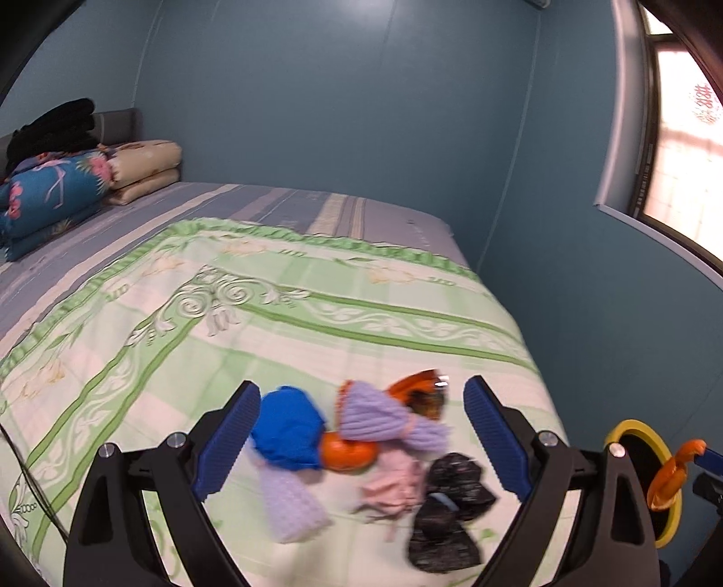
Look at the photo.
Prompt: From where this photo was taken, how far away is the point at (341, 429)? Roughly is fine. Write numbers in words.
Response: Ten inches.

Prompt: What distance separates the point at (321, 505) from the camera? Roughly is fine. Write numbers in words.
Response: Nine inches.

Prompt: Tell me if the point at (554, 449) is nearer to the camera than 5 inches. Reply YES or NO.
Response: YES.

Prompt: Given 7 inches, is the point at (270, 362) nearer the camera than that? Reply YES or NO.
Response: NO.

